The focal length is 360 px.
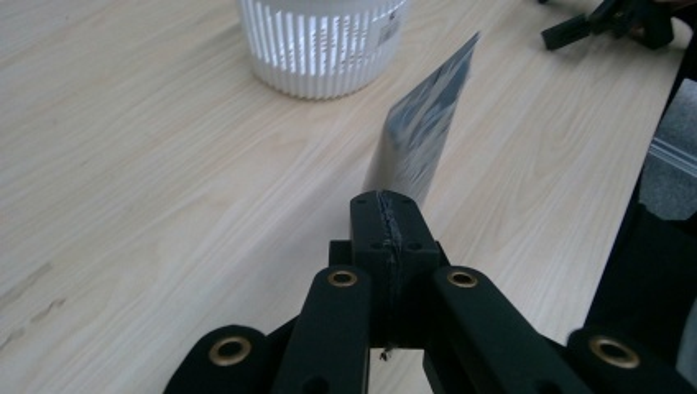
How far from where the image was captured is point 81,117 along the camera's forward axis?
0.285m

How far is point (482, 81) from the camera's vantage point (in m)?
0.350

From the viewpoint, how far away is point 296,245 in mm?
243

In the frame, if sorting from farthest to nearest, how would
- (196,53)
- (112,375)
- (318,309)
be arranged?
1. (196,53)
2. (112,375)
3. (318,309)

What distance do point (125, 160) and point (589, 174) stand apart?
0.372 meters

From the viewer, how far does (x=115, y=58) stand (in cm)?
32.4

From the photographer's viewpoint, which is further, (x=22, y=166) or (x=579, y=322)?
(x=22, y=166)

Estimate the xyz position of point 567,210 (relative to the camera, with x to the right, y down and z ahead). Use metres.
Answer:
(0.171, 0.011, 0.277)

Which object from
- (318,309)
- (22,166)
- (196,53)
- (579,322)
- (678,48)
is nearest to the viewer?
(318,309)

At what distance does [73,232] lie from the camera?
0.233m

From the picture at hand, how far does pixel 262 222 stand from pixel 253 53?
145mm

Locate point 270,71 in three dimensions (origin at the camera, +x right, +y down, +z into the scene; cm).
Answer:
(-6.5, -10.4, 29.5)

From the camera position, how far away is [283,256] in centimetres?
23.8

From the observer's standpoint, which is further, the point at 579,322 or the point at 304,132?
the point at 304,132

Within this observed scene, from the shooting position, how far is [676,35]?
0.419 meters

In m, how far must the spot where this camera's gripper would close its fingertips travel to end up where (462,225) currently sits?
0.167

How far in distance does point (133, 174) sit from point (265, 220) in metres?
0.105

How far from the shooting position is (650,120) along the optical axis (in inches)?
13.38

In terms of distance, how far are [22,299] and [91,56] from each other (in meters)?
0.224

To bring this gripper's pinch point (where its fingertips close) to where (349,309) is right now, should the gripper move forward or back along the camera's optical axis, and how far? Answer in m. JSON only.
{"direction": "back", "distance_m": 0.050}

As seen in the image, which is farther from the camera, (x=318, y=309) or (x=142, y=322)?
(x=142, y=322)

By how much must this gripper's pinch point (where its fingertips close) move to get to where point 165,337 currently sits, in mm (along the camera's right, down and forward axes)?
(-116, 74, 92)

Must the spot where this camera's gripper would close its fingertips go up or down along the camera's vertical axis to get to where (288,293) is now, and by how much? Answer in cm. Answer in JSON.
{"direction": "down", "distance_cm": 5.3}

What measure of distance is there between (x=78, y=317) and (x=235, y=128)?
0.166 meters

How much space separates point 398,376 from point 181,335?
0.128m

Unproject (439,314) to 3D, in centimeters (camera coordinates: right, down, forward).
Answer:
(1.8, 2.3, 7.1)

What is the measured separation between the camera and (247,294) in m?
0.222
